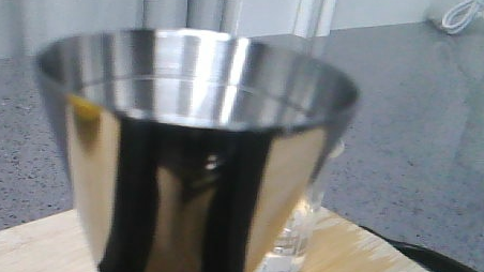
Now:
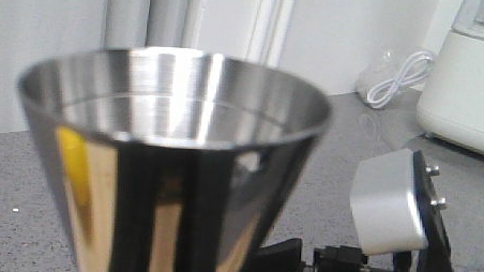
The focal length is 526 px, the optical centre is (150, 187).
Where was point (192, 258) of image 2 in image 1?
moved
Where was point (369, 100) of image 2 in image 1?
[445, 24]
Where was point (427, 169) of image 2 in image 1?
moved
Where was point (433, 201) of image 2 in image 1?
moved
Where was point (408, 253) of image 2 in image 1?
moved
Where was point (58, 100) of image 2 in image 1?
moved
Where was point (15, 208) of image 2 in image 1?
hidden
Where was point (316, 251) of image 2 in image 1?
moved
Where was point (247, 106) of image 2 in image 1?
moved
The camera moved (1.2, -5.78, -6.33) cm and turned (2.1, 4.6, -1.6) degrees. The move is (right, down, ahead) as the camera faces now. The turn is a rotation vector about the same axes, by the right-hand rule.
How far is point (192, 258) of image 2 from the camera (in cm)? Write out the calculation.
Same point in image 1: it moved, so can't triangulate
Depth ≈ 7.2 cm
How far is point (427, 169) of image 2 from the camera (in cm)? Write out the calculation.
Same point in image 1: it moved, so can't triangulate
Depth ≈ 21.3 cm
